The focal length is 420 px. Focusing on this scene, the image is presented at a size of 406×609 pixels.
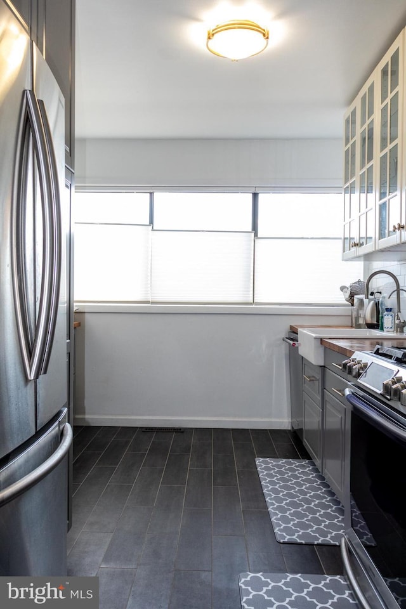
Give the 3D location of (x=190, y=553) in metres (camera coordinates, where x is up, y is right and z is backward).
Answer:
(-1.12, -0.06, -1.90)

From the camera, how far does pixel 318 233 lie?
3891 mm

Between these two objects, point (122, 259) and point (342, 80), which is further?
point (122, 259)

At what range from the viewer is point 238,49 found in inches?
90.2

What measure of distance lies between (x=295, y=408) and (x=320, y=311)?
0.91 meters

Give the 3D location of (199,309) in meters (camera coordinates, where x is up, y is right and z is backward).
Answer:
(-0.05, -0.03, -3.84)

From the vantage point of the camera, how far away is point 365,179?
271cm

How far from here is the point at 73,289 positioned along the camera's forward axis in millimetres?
1906

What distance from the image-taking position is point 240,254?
3896 mm

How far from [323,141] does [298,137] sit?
0.24m

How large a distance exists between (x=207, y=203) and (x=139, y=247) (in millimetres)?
753

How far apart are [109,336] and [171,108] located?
2.00 m

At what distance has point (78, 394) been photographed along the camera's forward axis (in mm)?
3859

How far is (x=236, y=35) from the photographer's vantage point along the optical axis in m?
2.21

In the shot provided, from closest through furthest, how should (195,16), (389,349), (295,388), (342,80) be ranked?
(389,349) < (195,16) < (342,80) < (295,388)

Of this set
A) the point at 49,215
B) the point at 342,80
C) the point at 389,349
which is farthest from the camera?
the point at 342,80

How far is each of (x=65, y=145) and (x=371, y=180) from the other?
1824 mm

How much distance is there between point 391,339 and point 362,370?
936 millimetres

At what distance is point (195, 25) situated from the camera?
224cm

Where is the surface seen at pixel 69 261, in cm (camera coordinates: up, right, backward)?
(18, -57, -182)

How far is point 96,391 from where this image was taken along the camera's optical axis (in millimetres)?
3863

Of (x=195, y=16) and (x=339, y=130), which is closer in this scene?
(x=195, y=16)

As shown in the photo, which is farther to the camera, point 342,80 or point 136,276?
point 136,276
